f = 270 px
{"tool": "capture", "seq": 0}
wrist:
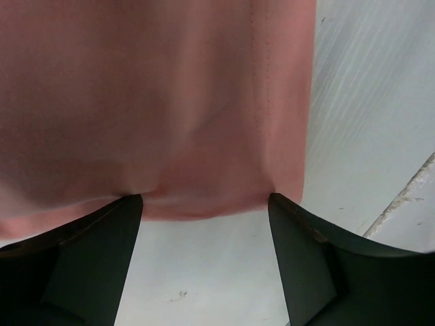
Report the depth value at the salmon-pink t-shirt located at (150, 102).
Roughly 11.5 cm.
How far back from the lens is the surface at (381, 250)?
Roughly 6.7 cm.
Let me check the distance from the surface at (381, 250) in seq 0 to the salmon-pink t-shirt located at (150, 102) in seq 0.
Roughly 9.8 cm.
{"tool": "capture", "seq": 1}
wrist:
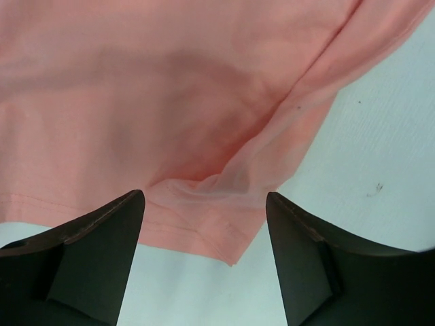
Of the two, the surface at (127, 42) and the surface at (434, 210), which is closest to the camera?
The surface at (127, 42).
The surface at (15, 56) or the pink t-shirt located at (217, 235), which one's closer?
The surface at (15, 56).
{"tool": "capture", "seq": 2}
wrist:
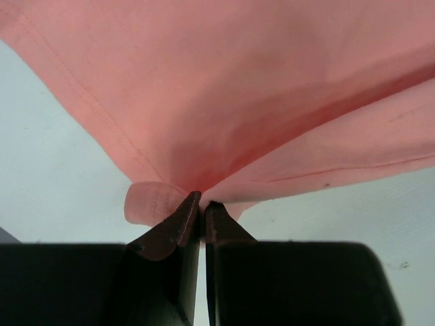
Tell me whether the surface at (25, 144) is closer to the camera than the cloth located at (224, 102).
No.
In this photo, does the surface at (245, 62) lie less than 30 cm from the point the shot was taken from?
Yes.
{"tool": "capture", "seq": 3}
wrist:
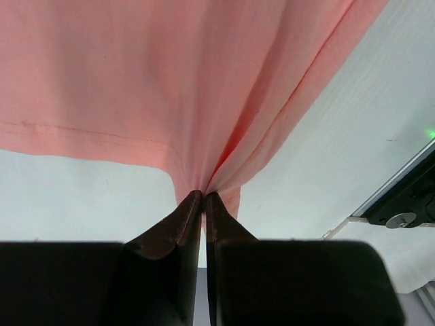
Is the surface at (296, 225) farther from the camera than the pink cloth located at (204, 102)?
Yes.
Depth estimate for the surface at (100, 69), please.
Roughly 14.5 cm.
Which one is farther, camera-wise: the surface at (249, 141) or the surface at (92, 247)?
The surface at (249, 141).
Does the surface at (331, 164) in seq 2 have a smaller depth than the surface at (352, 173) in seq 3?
Yes.
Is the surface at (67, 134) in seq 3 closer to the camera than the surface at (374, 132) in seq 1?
Yes.
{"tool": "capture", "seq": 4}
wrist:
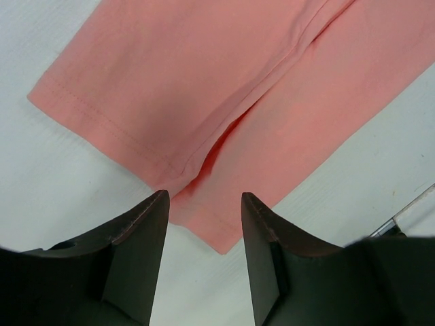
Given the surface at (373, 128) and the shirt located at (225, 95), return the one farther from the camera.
The surface at (373, 128).
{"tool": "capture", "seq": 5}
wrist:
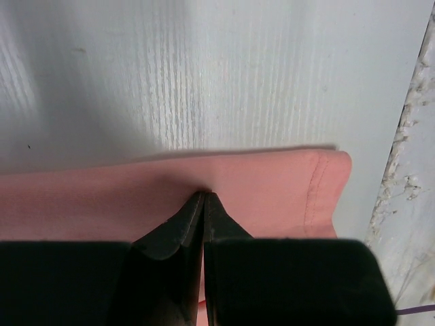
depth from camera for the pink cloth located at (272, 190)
Roughly 16.6 cm.
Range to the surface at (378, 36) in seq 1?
Roughly 19.0 cm.
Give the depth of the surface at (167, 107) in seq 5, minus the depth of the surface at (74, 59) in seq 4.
-6.8 cm.
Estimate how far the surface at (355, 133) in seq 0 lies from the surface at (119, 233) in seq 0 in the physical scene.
Roughly 13.7 cm.
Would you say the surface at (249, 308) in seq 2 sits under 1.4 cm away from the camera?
No.
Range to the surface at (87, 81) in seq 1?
Roughly 18.2 cm.
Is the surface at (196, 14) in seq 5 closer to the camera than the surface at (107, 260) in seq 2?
No.
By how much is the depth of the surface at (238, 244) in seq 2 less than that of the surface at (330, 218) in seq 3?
23.8 cm.
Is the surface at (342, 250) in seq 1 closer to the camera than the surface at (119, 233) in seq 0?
Yes.
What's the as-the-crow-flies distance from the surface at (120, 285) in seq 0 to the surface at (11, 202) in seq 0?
Roughly 6.6 cm.
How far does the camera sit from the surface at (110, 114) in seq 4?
Roughly 20.5 cm.
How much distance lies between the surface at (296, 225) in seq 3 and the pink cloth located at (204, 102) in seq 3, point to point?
Roughly 17.8 cm.
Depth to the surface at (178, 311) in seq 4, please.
Roughly 28.2 cm.
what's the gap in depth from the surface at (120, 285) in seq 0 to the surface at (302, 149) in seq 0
Roughly 2.9 cm.
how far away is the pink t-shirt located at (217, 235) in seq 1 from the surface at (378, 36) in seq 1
Roughly 20.0 cm.
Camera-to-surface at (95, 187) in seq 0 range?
Roughly 13.2 cm.
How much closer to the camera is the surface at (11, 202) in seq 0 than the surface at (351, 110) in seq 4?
11.2 cm.
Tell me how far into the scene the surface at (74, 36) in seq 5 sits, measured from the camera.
Roughly 9.5 cm.
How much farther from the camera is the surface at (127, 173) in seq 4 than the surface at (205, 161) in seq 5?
8.4 cm.
